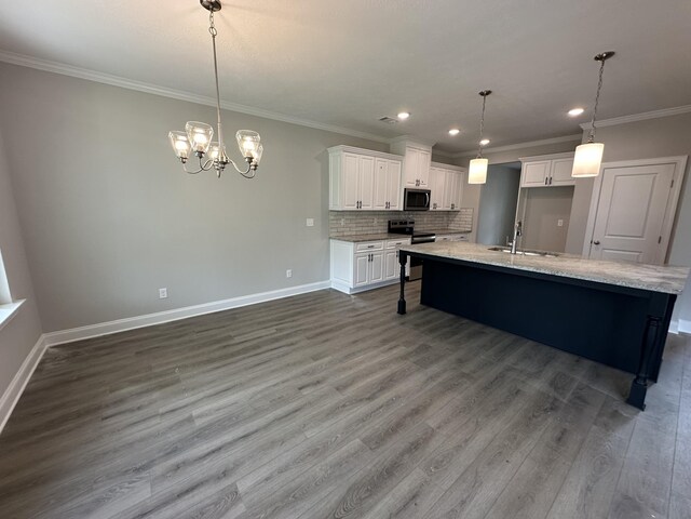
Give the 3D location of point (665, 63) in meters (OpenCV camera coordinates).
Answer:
(2.76, -1.69, 2.45)

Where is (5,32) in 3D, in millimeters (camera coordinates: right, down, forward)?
(-2596, -1729, 2172)

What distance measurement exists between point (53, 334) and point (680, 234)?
7.04m

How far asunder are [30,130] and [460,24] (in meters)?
3.81

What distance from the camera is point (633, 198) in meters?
3.86

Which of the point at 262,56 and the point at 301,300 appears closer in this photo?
the point at 262,56

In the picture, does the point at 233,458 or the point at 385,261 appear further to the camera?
the point at 385,261

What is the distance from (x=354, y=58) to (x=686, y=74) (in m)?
3.06

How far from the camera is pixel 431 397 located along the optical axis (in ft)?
7.29

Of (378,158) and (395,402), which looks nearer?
(395,402)

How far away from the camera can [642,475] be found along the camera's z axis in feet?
5.20

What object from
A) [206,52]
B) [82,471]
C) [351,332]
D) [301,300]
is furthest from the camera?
[301,300]

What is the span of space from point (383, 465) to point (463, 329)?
220 centimetres

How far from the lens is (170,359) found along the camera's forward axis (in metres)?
2.73

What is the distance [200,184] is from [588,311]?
14.7 feet

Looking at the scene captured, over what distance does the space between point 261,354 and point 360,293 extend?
229cm

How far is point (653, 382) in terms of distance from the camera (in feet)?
8.04

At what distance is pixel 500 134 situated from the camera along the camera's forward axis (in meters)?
4.93

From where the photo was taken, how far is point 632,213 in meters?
3.89

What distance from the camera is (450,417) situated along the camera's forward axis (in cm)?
201

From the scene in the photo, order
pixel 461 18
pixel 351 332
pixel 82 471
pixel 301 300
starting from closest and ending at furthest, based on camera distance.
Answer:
1. pixel 82 471
2. pixel 461 18
3. pixel 351 332
4. pixel 301 300

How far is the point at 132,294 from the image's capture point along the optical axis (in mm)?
3287

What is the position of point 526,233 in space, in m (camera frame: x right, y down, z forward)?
(3.92, -0.57, 6.16)
